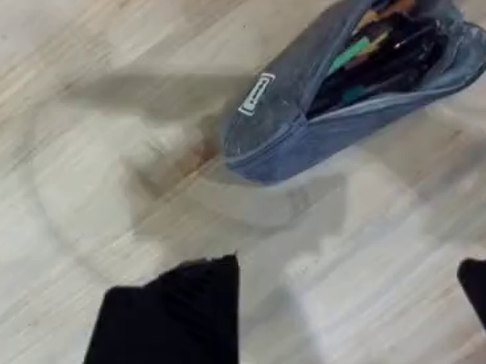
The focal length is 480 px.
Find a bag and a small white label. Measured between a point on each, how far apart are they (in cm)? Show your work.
Bag: pixel (274, 142), depth ~ 36.0 cm
Small white label: pixel (248, 107), depth ~ 39.2 cm
Gap across the image ~ 3.9 cm
Depth gap = 39.2 - 36.0 = 3.2 cm
Distance = sqrt(gap across the image**2 + depth gap**2) = sqrt(3.9**2 + 3.2**2) = 5.0 cm
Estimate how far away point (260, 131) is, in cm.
36.9
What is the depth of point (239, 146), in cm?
38.8
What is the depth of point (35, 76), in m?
0.40
